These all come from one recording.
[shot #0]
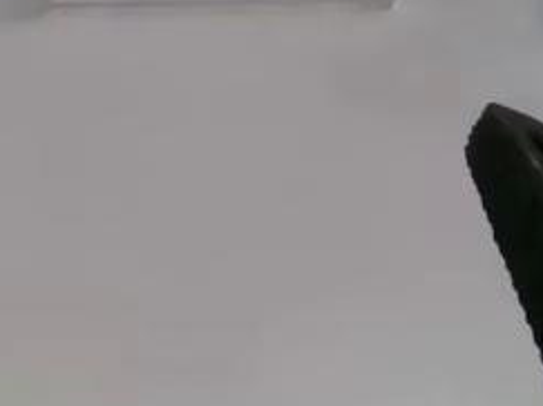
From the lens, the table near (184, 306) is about 30.4 centimetres away.
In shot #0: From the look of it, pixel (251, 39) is 45.3 centimetres from the camera.
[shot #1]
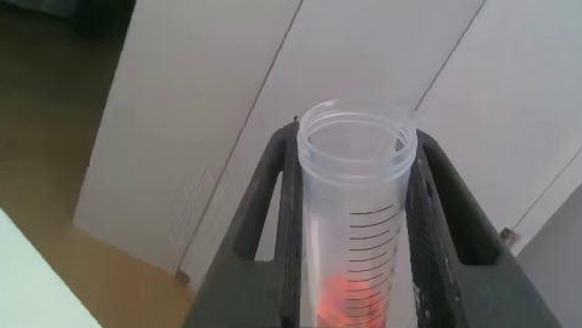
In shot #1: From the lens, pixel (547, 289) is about 75.9 centimetres away.
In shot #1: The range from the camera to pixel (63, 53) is 241.7 centimetres.
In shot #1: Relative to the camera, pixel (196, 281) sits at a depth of 138.9 centimetres.
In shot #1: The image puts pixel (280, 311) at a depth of 7.0 centimetres.
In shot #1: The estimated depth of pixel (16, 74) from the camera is 205.4 centimetres.
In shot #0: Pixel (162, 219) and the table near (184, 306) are 5.1 centimetres apart.
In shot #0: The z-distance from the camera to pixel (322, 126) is 39.9 centimetres.
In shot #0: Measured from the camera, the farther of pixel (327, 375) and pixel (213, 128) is pixel (213, 128).
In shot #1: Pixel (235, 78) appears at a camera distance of 108.8 centimetres.
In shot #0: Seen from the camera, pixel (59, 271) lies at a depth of 30.7 centimetres.
